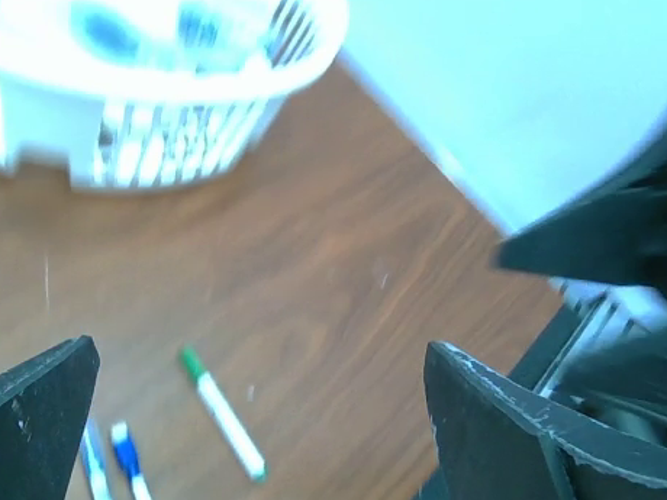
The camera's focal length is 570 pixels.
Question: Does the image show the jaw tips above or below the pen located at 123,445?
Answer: The jaw tips appear above the pen located at 123,445 in the image.

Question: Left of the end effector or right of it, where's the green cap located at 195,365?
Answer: Left, as far as I can tell.

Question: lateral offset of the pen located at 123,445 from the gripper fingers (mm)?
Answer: Roughly 113mm left.

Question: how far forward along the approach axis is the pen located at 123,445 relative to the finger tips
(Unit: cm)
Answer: 9.6cm more.

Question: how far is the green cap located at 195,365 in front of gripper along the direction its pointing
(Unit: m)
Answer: 0.170m more.

